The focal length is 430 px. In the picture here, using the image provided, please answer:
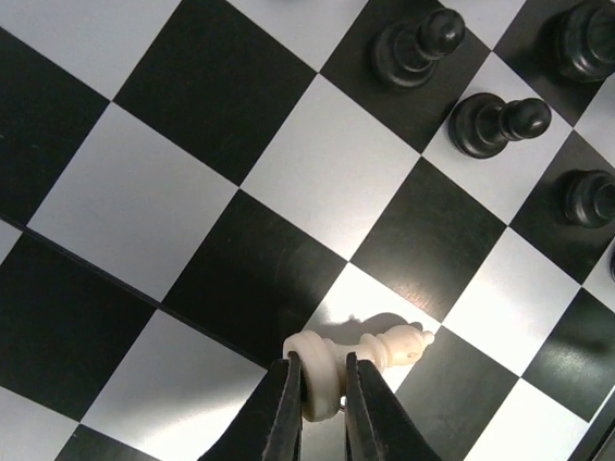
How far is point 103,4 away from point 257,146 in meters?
0.041

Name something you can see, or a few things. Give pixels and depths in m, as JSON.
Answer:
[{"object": "board", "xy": [222, 79], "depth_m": 0.093}]

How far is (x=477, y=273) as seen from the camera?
111mm

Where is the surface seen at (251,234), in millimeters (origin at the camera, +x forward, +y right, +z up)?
(98, -13, -1)

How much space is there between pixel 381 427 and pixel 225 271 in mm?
51

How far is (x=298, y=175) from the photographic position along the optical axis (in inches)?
3.87

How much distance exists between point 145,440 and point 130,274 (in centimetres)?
4.0

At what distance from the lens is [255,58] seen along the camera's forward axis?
0.093 metres

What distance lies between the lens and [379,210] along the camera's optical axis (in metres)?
0.103

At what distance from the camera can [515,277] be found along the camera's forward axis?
113mm

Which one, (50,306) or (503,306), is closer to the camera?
(50,306)

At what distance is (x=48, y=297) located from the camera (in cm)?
9.2

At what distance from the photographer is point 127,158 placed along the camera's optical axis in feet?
0.300

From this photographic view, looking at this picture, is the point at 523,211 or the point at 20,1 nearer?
the point at 20,1

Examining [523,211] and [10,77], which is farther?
[523,211]

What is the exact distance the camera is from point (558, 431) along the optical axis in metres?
0.124

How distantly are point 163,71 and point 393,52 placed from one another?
0.049m

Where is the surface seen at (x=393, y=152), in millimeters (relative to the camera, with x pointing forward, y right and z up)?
(102, 21, 19)
